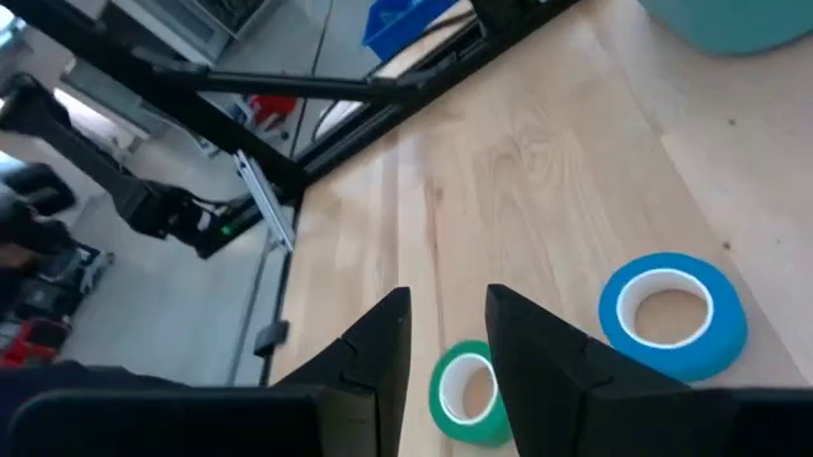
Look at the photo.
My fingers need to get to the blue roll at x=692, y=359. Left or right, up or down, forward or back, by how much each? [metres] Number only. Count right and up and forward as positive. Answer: (0.121, -0.066, 0.061)
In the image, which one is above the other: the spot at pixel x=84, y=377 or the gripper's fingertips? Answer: the gripper's fingertips
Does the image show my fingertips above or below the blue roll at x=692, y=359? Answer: above
